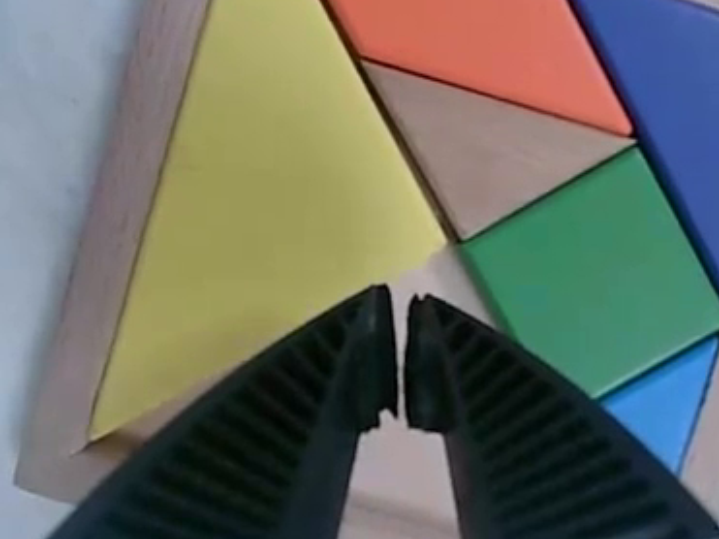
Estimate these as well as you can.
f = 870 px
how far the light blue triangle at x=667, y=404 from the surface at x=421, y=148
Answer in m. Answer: 0.063
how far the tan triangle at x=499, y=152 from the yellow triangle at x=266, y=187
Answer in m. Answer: 0.041
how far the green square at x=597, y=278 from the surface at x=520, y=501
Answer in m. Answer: 0.070
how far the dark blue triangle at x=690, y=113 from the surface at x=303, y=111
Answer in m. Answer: 0.069
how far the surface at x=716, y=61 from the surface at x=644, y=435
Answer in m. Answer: 0.068
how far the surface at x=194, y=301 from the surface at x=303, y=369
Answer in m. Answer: 0.049
